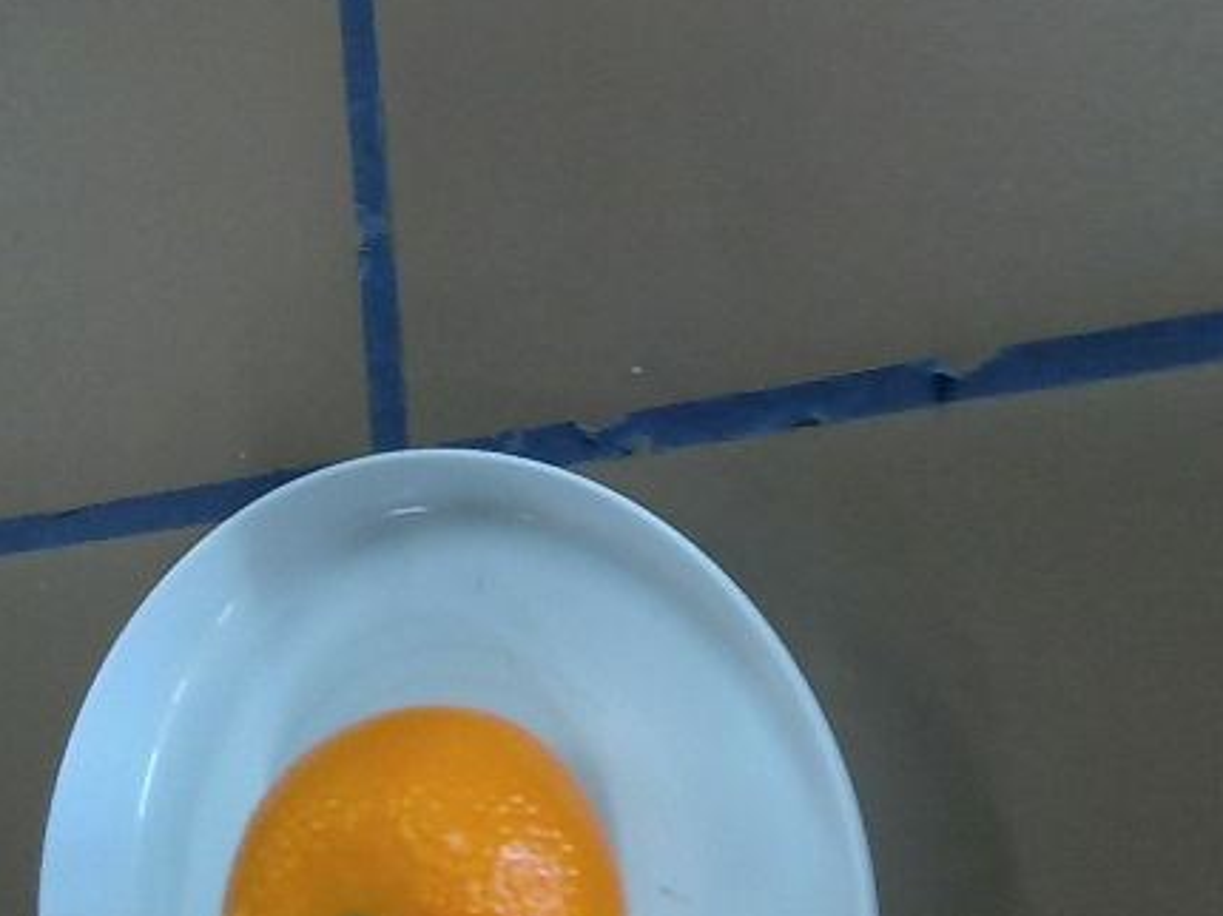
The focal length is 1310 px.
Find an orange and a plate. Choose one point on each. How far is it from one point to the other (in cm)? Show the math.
Orange: pixel (425, 869), depth ≈ 24.2 cm
Plate: pixel (615, 601), depth ≈ 27.8 cm
Difference in the image plane ≈ 5.5 cm
Depth difference = 27.8 - 24.2 = 3.6 cm
Total distance = sqrt(difference in the image plane^2 + depth difference^2) = sqrt(5.5^2 + 3.6^2) = 6.6 cm
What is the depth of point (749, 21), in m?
0.301
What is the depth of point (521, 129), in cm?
31.6
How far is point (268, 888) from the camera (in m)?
0.250
